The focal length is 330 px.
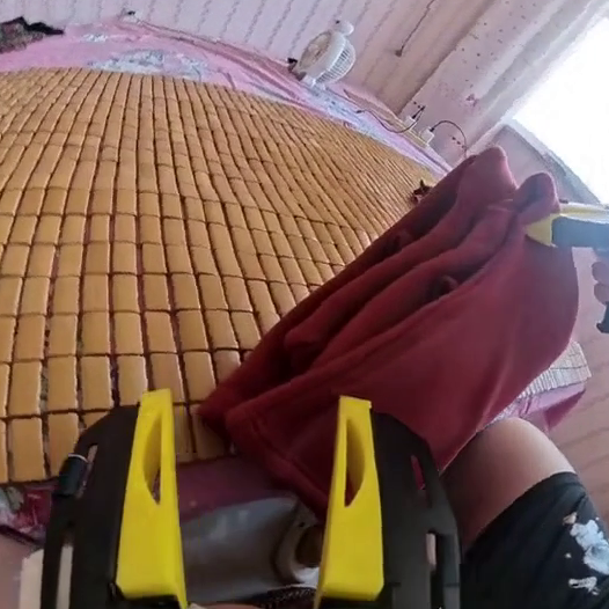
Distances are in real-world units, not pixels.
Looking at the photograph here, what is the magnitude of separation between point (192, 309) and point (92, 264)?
0.123 metres

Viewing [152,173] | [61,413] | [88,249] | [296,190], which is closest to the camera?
[61,413]

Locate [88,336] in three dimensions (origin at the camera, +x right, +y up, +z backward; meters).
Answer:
(-0.196, -0.020, -0.256)

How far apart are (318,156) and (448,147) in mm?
1989

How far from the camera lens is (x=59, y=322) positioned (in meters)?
0.249

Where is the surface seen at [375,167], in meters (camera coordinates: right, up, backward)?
(0.227, 0.434, -0.999)

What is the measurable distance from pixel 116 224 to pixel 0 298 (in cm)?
16.5

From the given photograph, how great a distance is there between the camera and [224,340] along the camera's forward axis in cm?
32.3

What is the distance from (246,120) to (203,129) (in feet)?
0.565

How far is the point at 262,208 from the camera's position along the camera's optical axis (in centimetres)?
52.4

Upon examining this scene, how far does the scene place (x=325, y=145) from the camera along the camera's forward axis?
0.909m

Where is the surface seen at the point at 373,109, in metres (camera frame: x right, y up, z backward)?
(0.440, 1.201, -1.854)

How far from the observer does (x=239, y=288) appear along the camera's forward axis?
15.03 inches

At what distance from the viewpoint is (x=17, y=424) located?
17.8cm

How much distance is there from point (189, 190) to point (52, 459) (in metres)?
0.407

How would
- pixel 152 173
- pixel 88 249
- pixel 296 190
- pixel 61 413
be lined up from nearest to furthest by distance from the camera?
pixel 61 413 → pixel 88 249 → pixel 152 173 → pixel 296 190

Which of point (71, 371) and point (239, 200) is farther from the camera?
point (239, 200)

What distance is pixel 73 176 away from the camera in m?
0.382

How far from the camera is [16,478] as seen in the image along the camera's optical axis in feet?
0.506

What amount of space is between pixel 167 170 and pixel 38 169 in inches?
7.74

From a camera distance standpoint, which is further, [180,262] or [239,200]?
[239,200]

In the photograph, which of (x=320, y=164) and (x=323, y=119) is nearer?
(x=320, y=164)

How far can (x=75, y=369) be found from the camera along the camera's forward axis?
0.231m
